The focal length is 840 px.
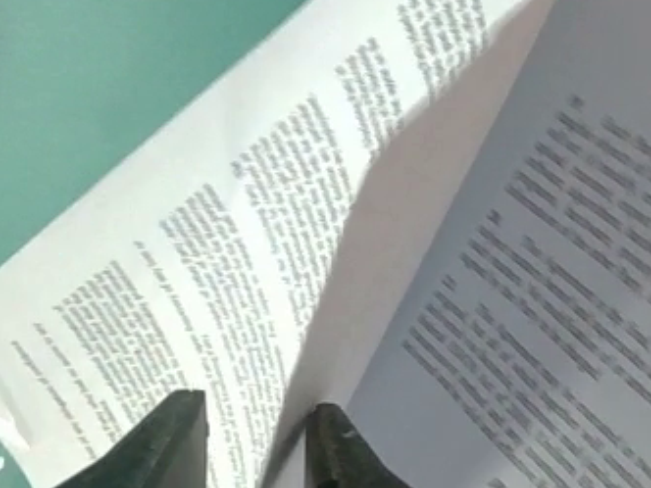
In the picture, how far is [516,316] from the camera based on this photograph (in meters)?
0.226

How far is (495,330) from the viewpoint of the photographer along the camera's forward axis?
23.0 cm

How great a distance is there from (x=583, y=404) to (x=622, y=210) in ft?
0.160

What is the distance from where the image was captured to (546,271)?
0.222 metres

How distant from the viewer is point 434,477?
23.5 centimetres

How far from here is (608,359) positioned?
207mm

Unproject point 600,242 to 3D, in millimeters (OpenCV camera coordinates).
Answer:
(68, 0, 214)

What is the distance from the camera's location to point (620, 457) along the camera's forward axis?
0.660 ft

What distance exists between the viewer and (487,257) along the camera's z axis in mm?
236

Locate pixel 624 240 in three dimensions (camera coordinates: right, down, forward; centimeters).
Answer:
(7.3, -0.1, 20.9)

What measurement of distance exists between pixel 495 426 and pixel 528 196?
62mm

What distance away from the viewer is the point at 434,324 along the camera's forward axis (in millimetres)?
244

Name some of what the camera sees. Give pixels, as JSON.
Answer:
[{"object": "sheet", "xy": [248, 218]}]
